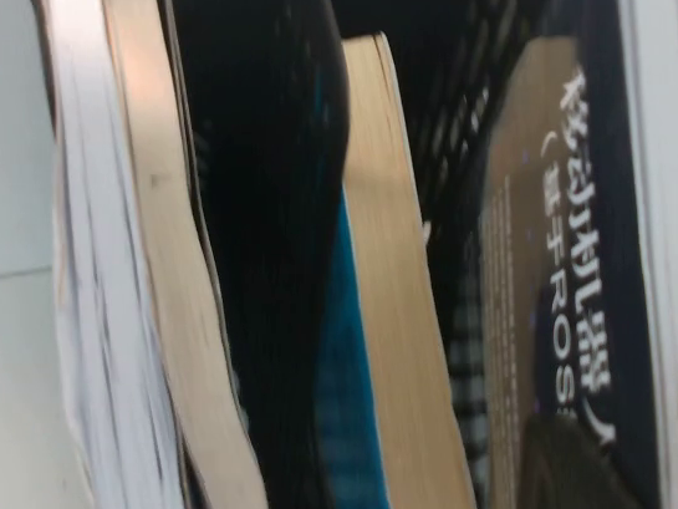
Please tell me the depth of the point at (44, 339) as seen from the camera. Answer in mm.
Somewhere near 451 millimetres.
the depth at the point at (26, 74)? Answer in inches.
The depth is 20 inches.
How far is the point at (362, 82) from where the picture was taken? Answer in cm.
Its depth is about 27 centimetres.
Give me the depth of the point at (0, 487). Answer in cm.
Close to 41 centimetres.
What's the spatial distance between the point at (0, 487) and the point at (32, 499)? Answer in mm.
That's roughly 19 millimetres.
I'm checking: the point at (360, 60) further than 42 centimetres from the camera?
No.
